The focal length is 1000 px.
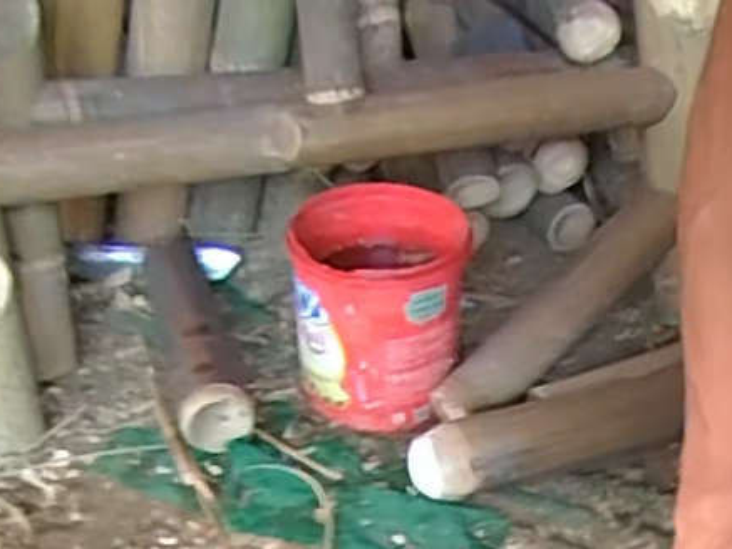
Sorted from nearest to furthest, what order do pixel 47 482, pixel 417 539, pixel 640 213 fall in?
pixel 417 539 < pixel 47 482 < pixel 640 213

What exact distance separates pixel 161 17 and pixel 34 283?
0.826ft

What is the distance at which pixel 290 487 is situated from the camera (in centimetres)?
71.3

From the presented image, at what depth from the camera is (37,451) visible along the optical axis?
0.761 m

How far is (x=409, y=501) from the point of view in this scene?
702 mm

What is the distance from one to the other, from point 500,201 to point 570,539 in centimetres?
41.2

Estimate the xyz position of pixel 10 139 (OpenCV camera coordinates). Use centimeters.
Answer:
(-25.4, -9.6, 72.2)

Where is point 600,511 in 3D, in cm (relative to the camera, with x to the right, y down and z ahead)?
(16.6, 16.8, 70.9)

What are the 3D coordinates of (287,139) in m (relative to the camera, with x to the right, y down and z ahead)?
(-0.060, -0.103, 0.770)

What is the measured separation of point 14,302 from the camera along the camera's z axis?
759 mm

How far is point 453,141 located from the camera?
83.7cm

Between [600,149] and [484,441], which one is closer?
[484,441]

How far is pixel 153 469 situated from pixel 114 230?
378 millimetres

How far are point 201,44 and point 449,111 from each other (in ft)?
0.821

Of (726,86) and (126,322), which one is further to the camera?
(126,322)

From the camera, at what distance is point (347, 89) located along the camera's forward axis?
0.769 m

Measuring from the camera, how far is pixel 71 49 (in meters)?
0.934

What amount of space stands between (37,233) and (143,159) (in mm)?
110

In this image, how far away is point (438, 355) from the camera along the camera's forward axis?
0.786 m

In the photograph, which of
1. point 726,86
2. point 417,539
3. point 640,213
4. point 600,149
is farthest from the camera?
point 600,149

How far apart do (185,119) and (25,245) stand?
0.159m

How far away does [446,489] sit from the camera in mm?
696

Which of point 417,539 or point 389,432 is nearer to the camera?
point 417,539
